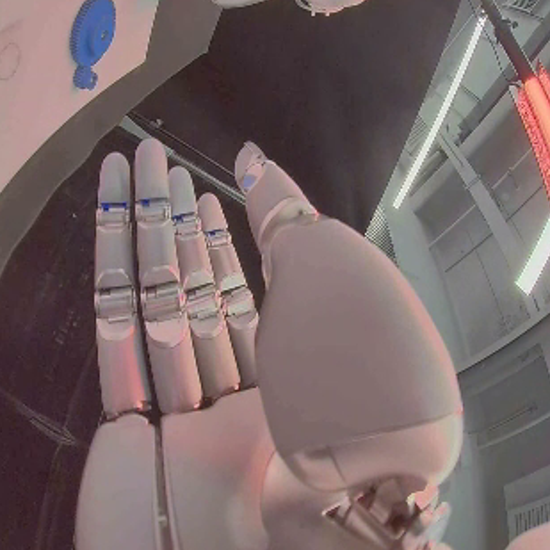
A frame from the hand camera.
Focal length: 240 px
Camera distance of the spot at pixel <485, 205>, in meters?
1.740
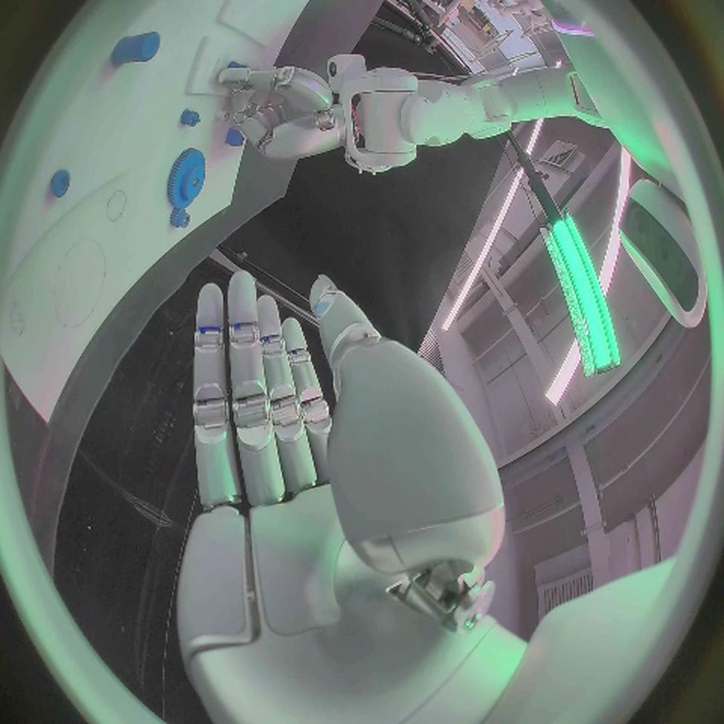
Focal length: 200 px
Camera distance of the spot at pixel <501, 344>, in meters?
2.436
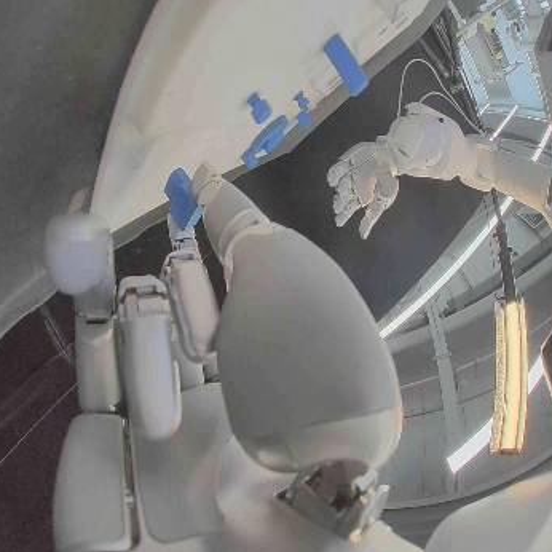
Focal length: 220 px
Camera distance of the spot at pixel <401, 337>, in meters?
2.980
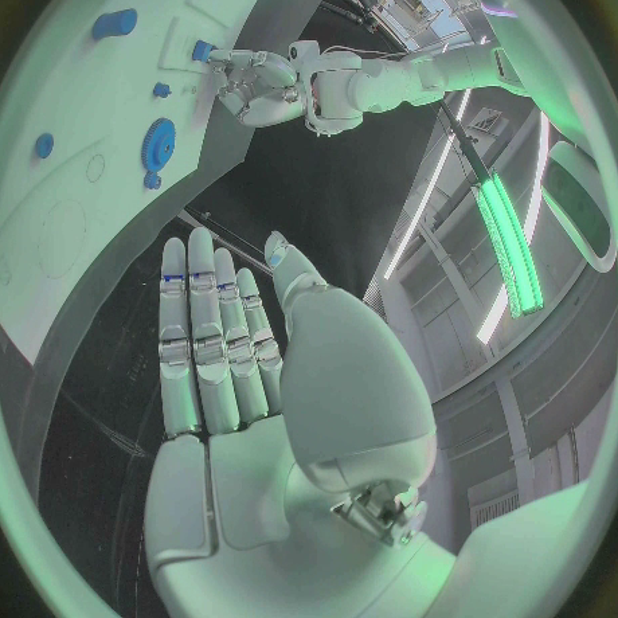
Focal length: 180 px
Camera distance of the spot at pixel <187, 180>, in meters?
0.284
